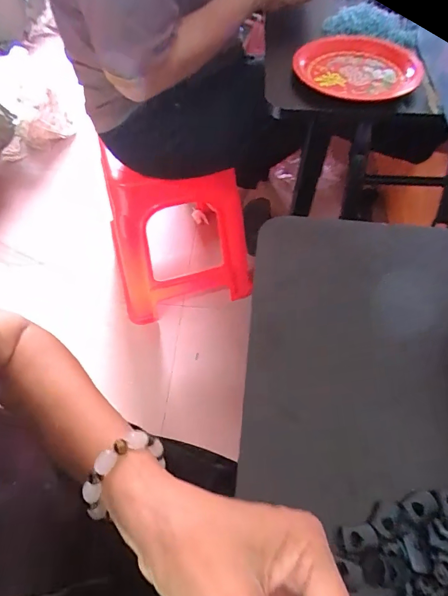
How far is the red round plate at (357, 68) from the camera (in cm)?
53.1
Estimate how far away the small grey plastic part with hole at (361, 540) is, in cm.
23.2
